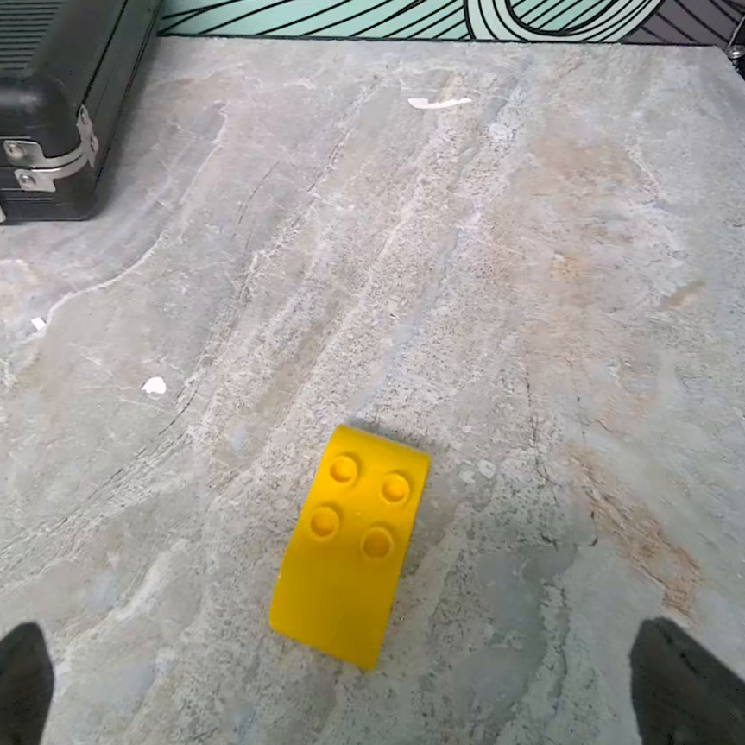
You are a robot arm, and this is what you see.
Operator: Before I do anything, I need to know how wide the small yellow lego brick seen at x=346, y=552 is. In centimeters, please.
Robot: Something like 3.2 centimeters.
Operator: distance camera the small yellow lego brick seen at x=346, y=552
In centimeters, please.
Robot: 16.6 centimeters, roughly.
